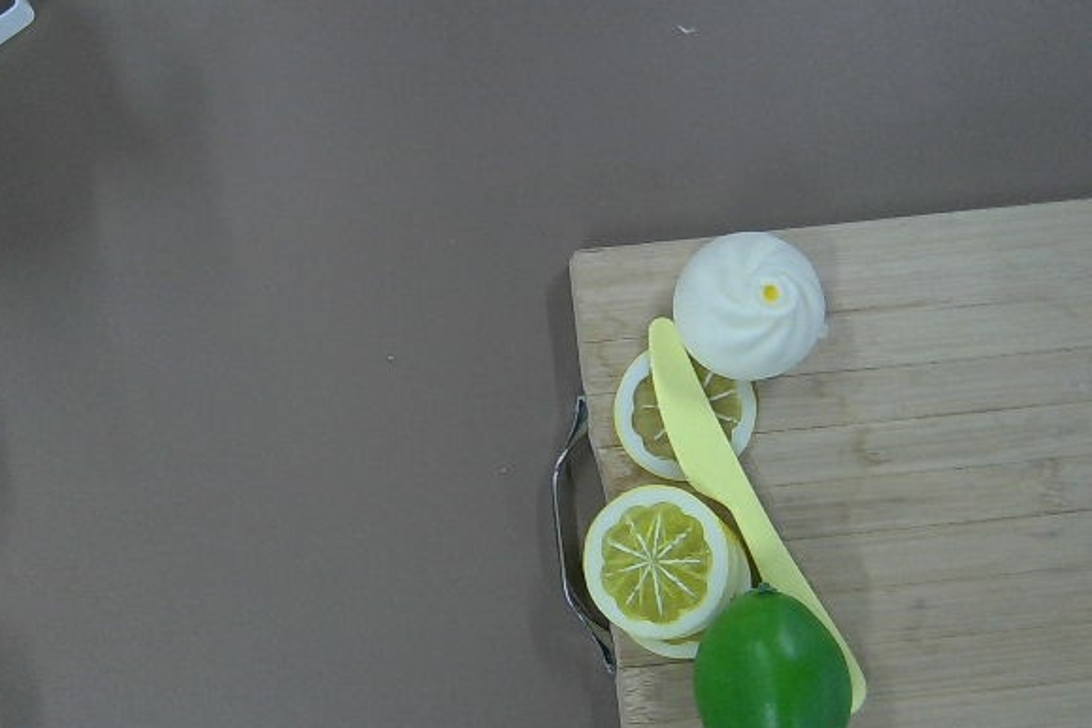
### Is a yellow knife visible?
Yes

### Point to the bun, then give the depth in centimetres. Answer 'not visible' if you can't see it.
column 751, row 304, 33.4 cm

